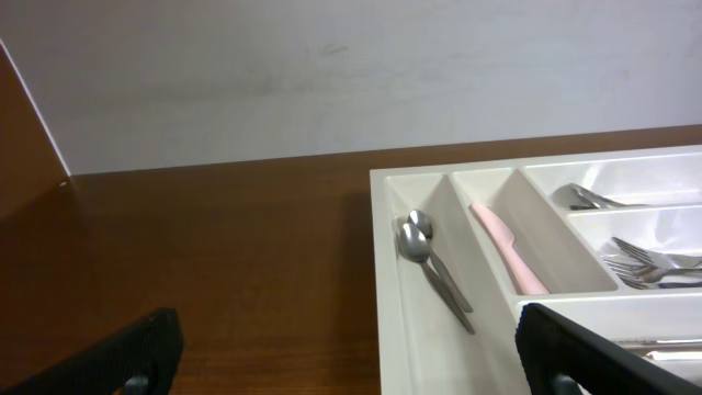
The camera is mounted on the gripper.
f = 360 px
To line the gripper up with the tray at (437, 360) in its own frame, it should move 6.4 cm to the right and 15.5 cm down.
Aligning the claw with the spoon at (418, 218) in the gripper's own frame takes 7.1 cm to the right and 11.7 cm down.
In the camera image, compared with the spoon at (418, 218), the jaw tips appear lower.
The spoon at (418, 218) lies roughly 29.9 cm from the fingertips.
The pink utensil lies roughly 27.2 cm from the fingertips.
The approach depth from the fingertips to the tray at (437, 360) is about 11.5 cm.
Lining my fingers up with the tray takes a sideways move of 6.4 cm to the right.
